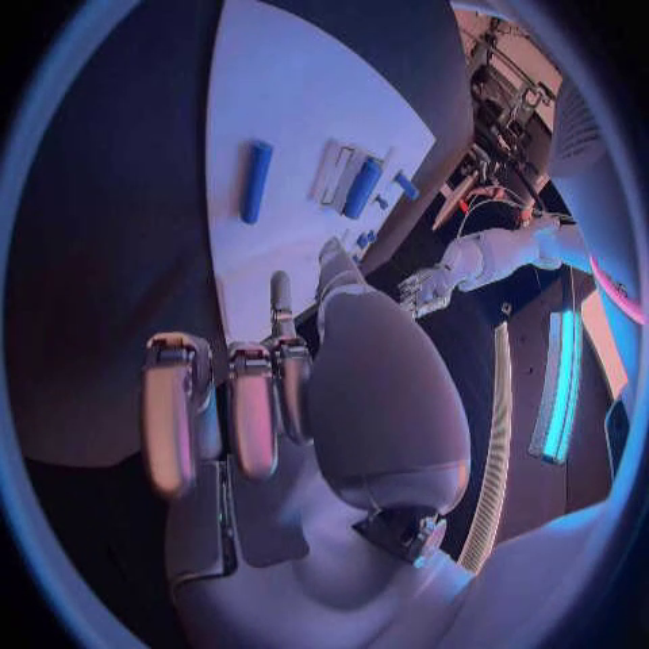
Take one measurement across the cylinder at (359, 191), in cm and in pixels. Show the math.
Real size ≈ 6.5 cm
Opposite edges: (347, 217), (376, 160)
Size in the image = √((376 − 347)² + (217 − 160)²) = 64 px
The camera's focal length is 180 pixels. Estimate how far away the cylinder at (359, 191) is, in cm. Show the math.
Distance = focal length × real size ÷ size in the image = 180 × 6.5 ÷ 64 = 18.3 cm
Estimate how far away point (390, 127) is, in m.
0.164
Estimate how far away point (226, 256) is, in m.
0.153
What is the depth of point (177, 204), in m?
0.089
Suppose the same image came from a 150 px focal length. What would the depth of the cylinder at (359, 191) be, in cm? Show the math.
Distance = focal length × real size ÷ size in the image = 150 × 6.5 ÷ 64 = 15.2 cm
